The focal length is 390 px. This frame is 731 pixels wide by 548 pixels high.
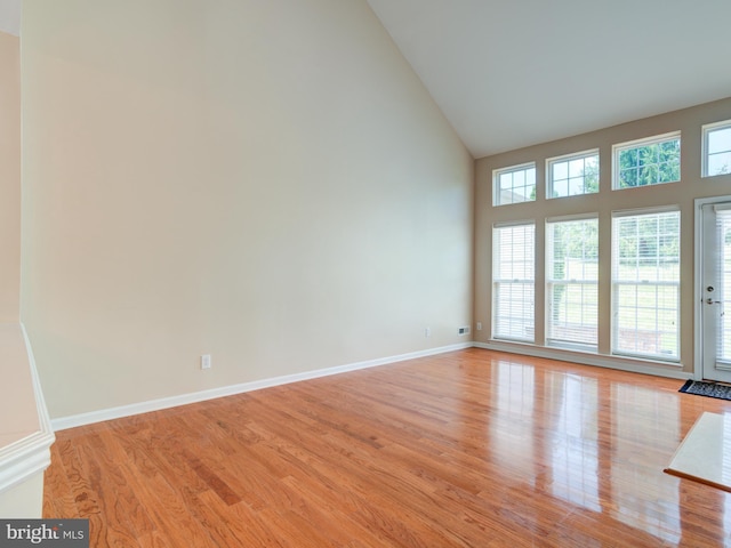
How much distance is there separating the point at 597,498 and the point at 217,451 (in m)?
2.24

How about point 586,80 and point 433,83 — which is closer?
point 586,80

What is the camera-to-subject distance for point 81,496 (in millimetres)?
2023

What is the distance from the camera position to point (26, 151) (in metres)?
2.82

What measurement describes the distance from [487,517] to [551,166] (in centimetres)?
530

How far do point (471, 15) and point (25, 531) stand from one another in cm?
558

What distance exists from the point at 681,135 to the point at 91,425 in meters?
6.67

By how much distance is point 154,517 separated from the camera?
6.09ft

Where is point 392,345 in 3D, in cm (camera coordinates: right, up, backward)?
(37, -97, -537)

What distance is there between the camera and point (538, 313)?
585 cm

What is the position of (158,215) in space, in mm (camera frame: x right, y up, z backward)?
(-1793, 509, -3400)

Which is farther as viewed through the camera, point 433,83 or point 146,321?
point 433,83

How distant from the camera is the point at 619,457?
254cm

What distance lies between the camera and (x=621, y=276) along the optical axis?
512 cm

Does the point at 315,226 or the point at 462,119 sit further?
the point at 462,119

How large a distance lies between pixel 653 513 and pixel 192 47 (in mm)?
4703

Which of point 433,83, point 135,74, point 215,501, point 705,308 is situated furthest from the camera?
point 433,83

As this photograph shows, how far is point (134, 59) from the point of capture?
3270mm

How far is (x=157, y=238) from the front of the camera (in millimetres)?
3391

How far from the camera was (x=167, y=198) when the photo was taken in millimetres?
3445

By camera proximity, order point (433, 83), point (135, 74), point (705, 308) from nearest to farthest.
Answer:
point (135, 74) → point (705, 308) → point (433, 83)

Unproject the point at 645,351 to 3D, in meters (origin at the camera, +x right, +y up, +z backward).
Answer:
(3.51, -0.96, -4.92)

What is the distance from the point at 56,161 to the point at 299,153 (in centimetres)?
218
